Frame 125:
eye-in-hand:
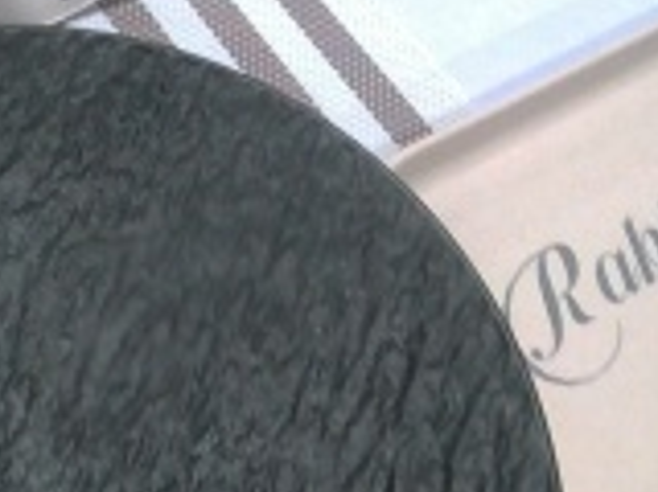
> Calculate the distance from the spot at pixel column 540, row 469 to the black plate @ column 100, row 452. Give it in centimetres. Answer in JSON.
{"result_cm": 8.5}
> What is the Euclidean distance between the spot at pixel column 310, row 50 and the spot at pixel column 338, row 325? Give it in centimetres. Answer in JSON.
{"result_cm": 9.3}
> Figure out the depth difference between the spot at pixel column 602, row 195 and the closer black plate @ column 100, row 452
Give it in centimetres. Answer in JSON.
{"result_cm": 7.5}
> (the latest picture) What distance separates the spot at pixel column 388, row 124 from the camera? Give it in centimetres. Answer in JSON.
{"result_cm": 24.3}
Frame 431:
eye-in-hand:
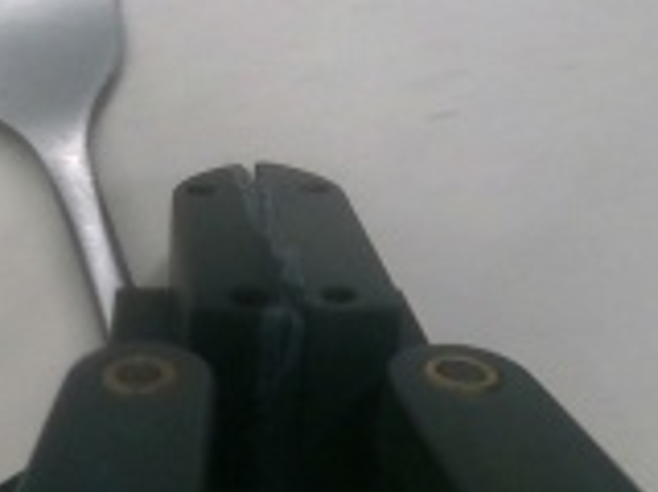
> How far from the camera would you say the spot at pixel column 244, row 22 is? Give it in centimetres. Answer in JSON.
{"result_cm": 11.2}
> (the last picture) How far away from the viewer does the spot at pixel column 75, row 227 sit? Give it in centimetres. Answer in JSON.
{"result_cm": 10.5}
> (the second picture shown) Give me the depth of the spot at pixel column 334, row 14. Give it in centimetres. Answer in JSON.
{"result_cm": 11.5}
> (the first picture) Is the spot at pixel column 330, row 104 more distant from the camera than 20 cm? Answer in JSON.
{"result": true}
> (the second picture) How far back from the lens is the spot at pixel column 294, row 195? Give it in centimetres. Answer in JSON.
{"result_cm": 11.4}
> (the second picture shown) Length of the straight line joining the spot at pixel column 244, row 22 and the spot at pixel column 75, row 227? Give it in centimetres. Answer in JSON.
{"result_cm": 3.3}
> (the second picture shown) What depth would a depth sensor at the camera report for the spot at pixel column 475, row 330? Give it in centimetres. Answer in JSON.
{"result_cm": 11.7}
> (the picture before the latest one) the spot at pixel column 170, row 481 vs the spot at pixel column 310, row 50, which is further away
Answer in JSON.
{"result": "spot at pixel column 310, row 50"}
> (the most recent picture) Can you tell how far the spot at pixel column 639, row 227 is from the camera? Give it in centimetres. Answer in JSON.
{"result_cm": 12.4}
